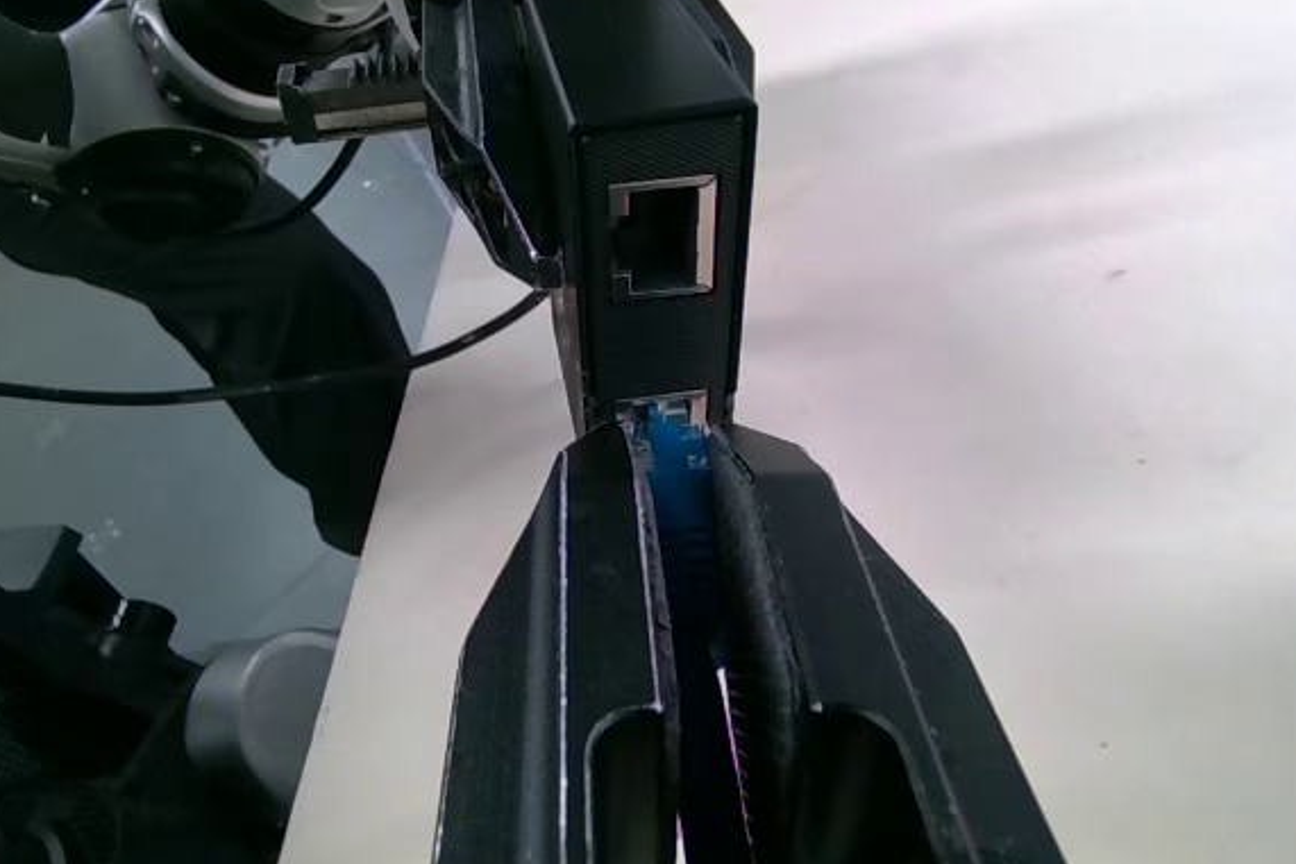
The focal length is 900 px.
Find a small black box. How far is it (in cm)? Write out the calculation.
Location: (661, 212)
Edge pixels: (556, 213), (750, 188)
Size in pixels = √((750 − 556)² + (213 − 188)²) = 196 px
Real size ≈ 2.1 cm
Distance = focal length × real size / size in pixels = 900 × 2.1 / 196 = 9.6 cm
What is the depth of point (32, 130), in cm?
26.8
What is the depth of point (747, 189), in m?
0.097
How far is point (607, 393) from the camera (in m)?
0.106
